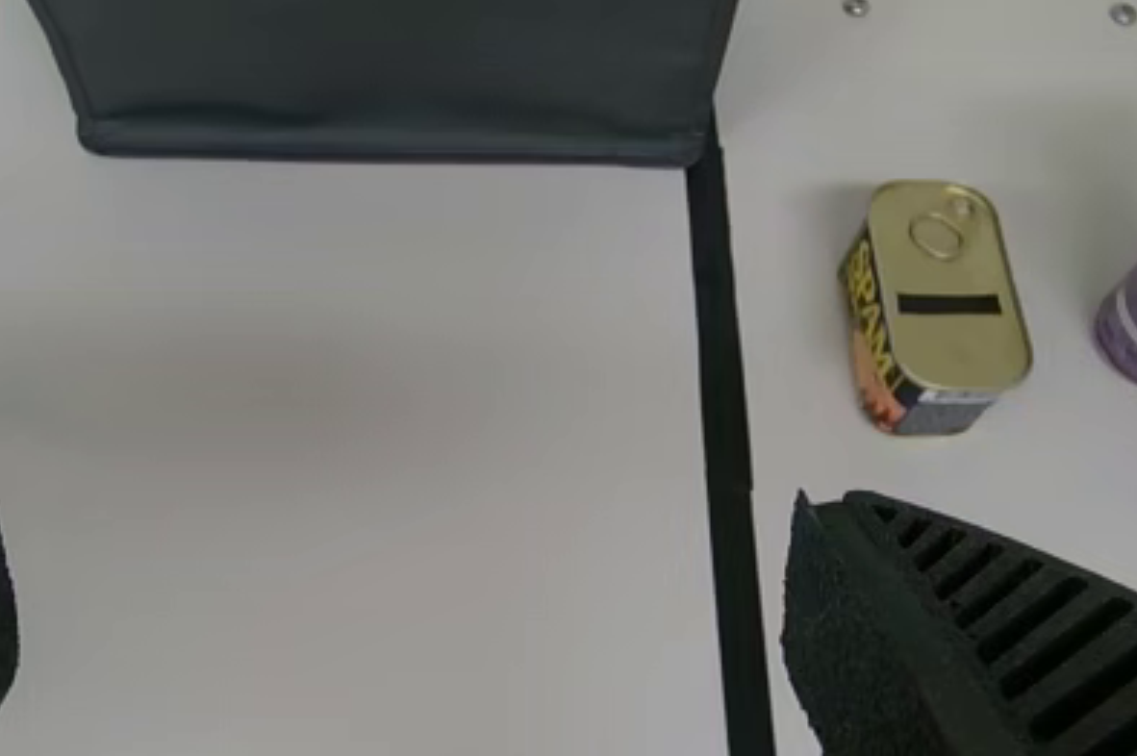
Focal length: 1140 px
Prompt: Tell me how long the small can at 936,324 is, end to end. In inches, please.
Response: 4.3 inches

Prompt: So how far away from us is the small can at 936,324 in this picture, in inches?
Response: 18.0 inches

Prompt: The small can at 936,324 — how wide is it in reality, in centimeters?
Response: 6.5 centimeters

